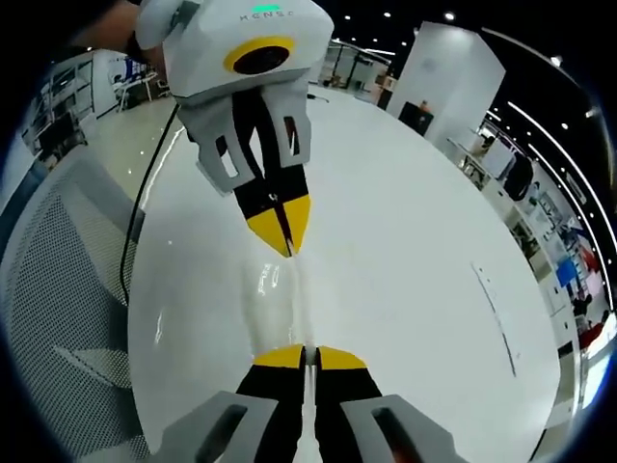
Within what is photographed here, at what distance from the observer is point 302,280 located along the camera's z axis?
22.9 cm

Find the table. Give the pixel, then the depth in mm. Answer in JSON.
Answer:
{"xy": [415, 250], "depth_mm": 306}

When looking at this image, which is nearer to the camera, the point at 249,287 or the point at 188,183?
the point at 249,287

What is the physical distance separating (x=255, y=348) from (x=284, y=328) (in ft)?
0.117

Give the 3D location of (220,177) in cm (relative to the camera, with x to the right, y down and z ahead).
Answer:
(-5.5, -4.2, 11.4)

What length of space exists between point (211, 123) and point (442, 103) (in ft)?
8.699

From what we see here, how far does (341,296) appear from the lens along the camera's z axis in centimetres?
22.6

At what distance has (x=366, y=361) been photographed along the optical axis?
0.606ft

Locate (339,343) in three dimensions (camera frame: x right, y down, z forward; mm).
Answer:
(32, 101, 192)

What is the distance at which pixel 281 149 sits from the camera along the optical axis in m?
0.116

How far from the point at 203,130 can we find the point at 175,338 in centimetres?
18.1

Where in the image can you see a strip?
[495, 313]

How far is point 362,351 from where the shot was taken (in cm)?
19.1

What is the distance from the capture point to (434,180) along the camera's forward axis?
53.6 cm

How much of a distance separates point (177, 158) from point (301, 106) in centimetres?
34.9

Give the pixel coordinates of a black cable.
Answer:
(126,245)

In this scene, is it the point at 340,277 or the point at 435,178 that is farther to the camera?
the point at 435,178

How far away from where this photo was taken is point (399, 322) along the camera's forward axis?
22.0 centimetres

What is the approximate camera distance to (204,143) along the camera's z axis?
0.308ft

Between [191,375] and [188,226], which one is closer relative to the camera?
[191,375]
